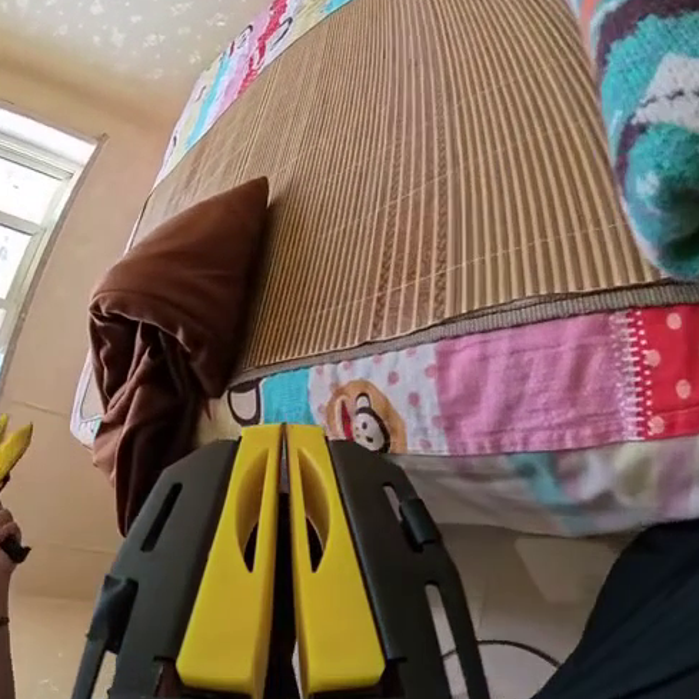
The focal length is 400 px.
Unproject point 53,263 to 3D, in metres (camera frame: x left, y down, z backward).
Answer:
(1.229, -0.433, -1.414)

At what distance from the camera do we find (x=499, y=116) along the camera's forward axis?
286 mm

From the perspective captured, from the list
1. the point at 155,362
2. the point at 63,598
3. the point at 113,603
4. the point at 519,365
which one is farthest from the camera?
the point at 63,598

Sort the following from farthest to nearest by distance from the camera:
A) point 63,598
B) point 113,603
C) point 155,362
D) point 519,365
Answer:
point 63,598 → point 155,362 → point 519,365 → point 113,603

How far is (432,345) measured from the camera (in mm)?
246

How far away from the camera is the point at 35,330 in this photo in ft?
4.307

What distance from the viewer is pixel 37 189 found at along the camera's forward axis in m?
1.576

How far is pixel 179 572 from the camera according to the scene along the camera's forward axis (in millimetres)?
62

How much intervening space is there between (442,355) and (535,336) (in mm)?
57

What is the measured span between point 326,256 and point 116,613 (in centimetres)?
34.5

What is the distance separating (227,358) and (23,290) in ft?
5.229

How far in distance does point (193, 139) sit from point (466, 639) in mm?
1350

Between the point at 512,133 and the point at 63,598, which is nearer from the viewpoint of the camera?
the point at 512,133

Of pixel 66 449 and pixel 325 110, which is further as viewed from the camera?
pixel 66 449

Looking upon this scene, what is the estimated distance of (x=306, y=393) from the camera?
0.313 meters

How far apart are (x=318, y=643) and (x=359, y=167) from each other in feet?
1.375

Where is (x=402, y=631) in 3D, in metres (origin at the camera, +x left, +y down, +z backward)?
(-0.011, 0.047, -0.058)

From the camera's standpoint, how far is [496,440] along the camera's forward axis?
21.6 cm

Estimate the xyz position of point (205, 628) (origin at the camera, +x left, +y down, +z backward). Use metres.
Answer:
(0.023, 0.046, -0.053)

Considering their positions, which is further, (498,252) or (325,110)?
(325,110)

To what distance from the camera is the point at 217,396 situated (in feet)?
1.273

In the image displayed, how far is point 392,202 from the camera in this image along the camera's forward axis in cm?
34.1

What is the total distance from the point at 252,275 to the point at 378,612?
17.27 inches
